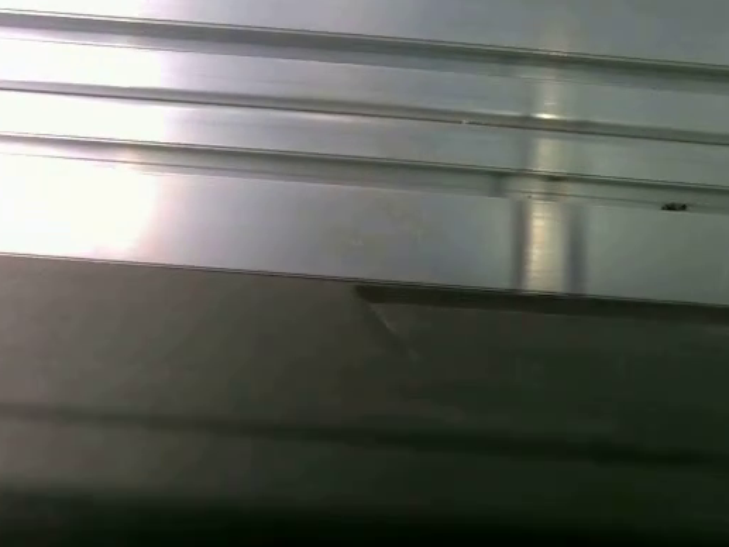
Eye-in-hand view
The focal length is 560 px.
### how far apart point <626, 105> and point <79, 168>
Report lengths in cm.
19.5

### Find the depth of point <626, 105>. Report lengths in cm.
19.9

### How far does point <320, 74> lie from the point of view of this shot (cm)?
19.1

